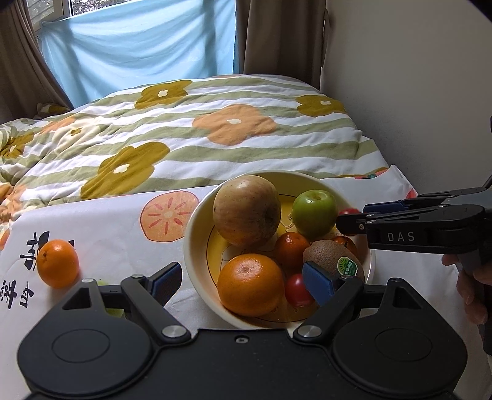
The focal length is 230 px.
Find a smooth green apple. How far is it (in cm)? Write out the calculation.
Location: (315, 210)
Edges: (292, 219), (337, 207)
Apparent size = sqrt((337 - 292)**2 + (219 - 207)**2) = 47 px
Actual size ~ 5.1 cm
Depth = focal length * actual size / apparent size = 230 * 5.1 / 47 = 25.0 cm
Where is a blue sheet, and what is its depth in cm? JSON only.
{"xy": [98, 53], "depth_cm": 97.2}
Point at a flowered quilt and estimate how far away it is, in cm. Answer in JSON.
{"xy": [190, 132], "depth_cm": 72.4}
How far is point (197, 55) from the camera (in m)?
1.19
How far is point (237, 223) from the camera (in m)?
0.21
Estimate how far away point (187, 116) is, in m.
0.80
